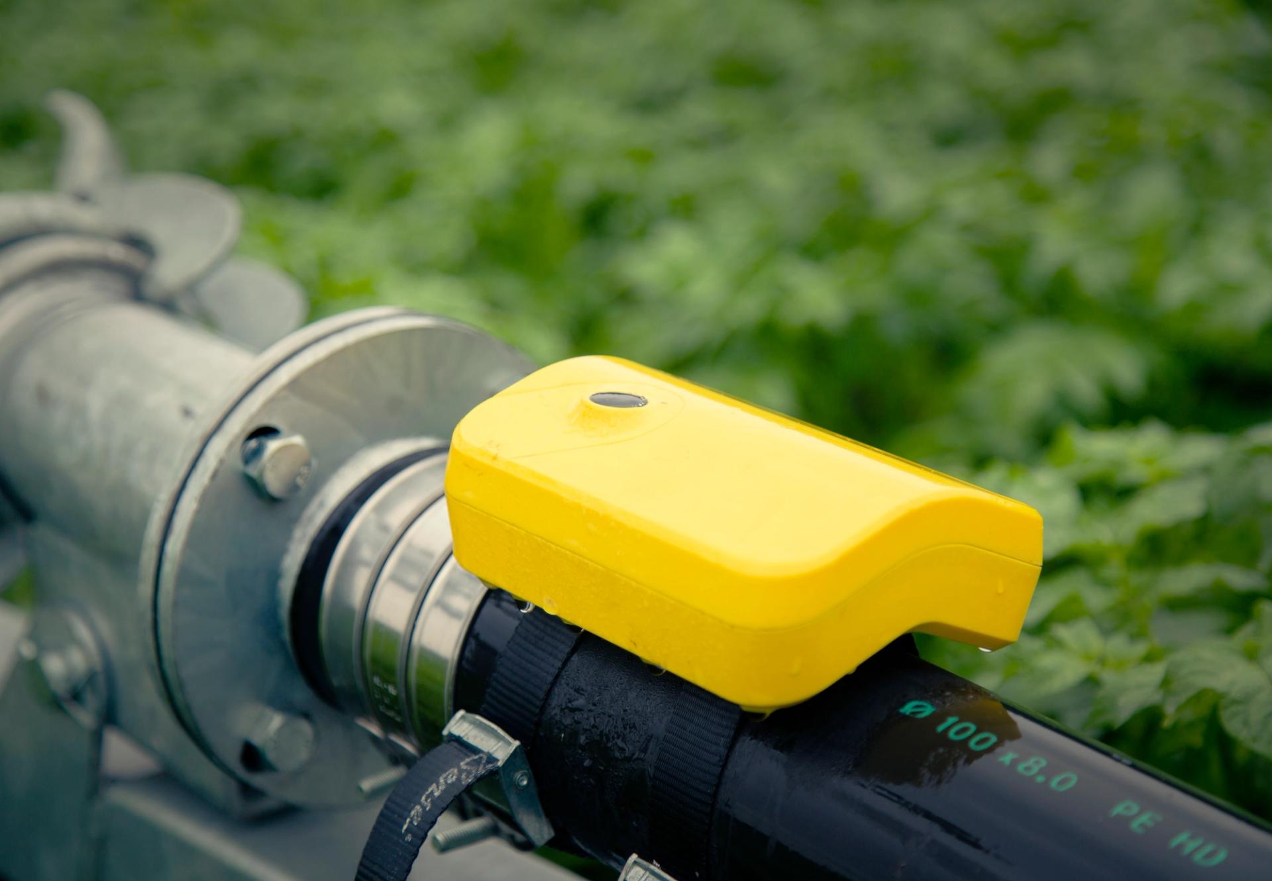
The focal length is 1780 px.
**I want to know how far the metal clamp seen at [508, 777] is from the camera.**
Its depth is about 22.5 in.

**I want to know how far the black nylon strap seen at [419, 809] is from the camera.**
Its depth is about 21.7 in.

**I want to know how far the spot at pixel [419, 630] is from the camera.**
Its depth is about 24.2 in.

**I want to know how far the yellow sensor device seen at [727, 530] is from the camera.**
Its depth is about 19.9 in.

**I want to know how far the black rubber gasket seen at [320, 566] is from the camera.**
Its depth is about 25.7 in.

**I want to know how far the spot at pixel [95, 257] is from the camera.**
Its depth is about 31.9 in.

